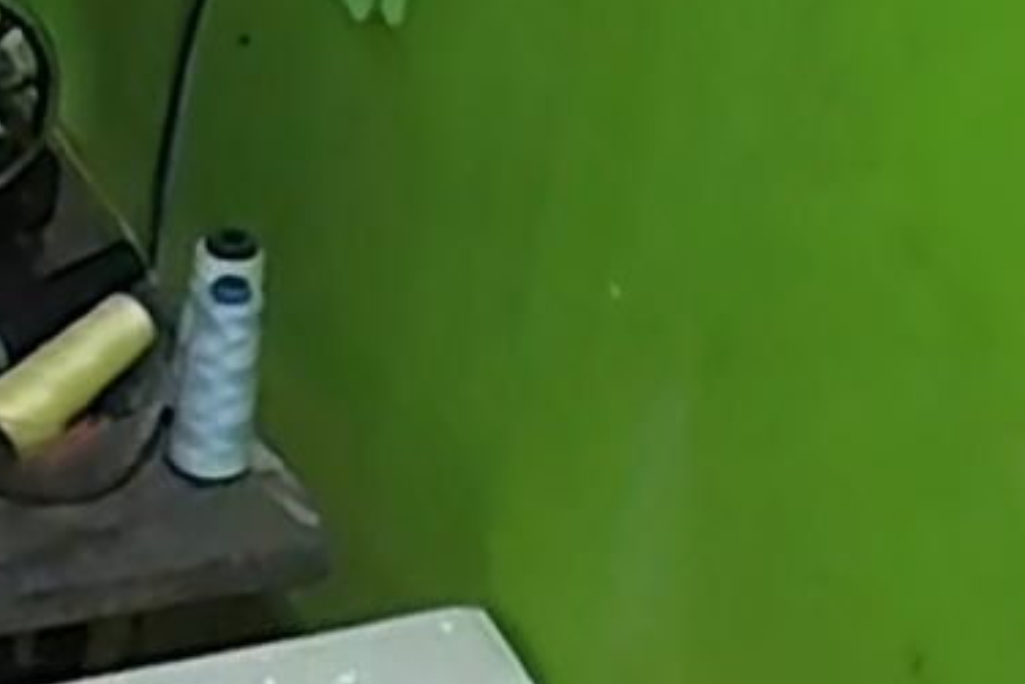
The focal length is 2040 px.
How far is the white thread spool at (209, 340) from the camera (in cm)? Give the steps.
Edge pixels: (233, 229), (206, 486)
Actual size ≈ 14.4 cm
Size in the image = √((233 − 206)² + (486 − 229)²) = 258 px
Depth = focal length × actual size / size in the image = 2040 × 14.4 / 258 = 113.9 cm
